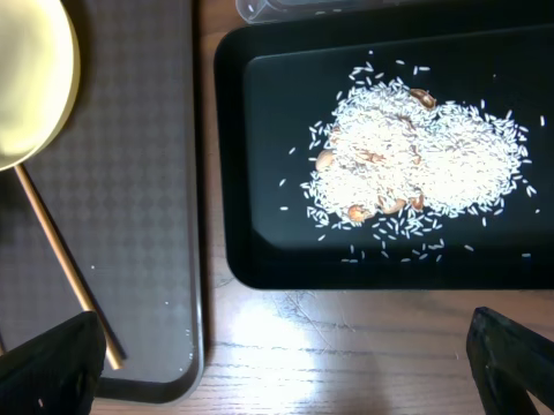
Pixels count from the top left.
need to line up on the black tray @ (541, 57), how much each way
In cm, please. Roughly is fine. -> Right: 18 centimetres and up: 6 centimetres.
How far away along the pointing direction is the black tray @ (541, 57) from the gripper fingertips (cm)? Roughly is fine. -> Roughly 21 centimetres.
